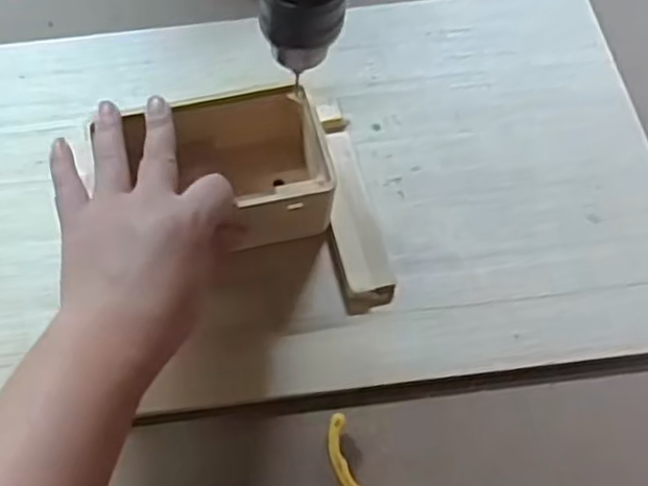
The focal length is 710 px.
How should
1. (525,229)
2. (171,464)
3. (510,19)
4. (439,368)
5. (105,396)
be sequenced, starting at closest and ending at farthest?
1. (105,396)
2. (171,464)
3. (439,368)
4. (525,229)
5. (510,19)

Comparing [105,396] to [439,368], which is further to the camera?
[439,368]

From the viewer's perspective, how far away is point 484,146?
454mm

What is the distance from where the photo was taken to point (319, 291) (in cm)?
40.5

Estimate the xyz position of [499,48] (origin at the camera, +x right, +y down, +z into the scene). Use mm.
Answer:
(112, -127, 483)

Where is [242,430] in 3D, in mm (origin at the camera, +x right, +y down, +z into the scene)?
(-43, 98, 369)

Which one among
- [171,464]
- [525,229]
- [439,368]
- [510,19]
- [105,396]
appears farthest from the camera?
[510,19]

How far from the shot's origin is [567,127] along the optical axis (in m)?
0.46

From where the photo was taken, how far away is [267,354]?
383 mm

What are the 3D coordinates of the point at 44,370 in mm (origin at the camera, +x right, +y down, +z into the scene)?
(-112, 51, 274)

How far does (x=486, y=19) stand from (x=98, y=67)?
26.1 centimetres

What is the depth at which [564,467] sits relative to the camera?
1.279 ft

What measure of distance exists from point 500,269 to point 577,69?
6.06 inches

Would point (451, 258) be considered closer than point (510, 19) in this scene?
Yes

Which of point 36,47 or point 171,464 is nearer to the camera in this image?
point 171,464

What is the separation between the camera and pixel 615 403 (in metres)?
0.41

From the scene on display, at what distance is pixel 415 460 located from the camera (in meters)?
0.38

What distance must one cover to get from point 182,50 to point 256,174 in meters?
0.11

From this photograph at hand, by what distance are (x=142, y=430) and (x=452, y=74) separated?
29.2cm

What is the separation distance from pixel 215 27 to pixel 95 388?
0.927 feet

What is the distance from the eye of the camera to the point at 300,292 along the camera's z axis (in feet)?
1.31

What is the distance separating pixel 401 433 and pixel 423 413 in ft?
0.05

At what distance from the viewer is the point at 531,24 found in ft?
1.63
